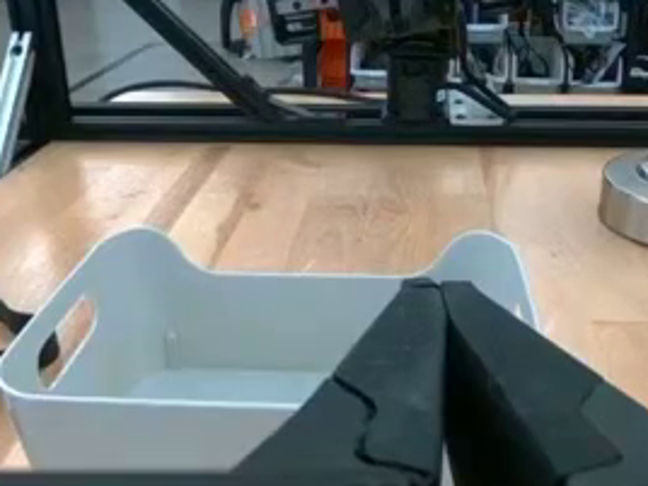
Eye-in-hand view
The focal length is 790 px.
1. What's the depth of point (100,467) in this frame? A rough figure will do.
~28 cm
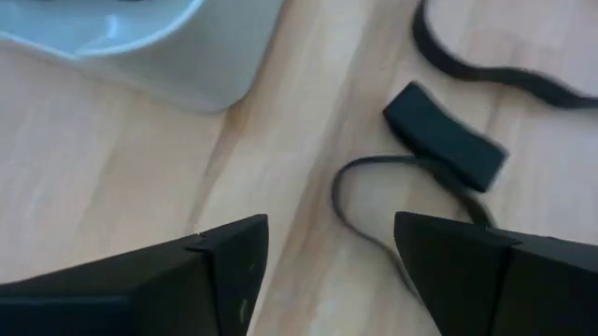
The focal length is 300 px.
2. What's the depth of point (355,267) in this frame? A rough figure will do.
~14 cm
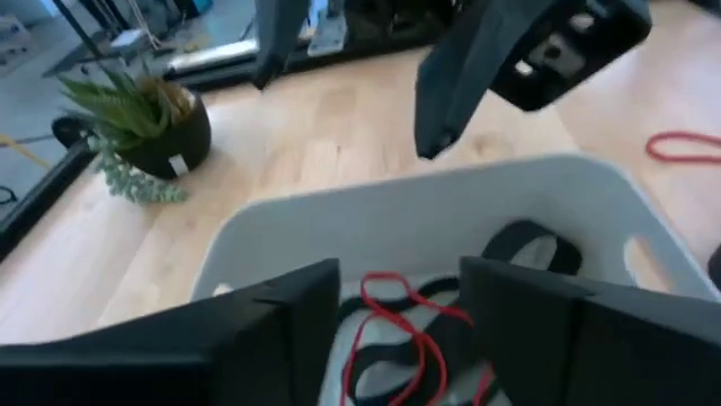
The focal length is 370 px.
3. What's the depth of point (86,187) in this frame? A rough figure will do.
~42 cm
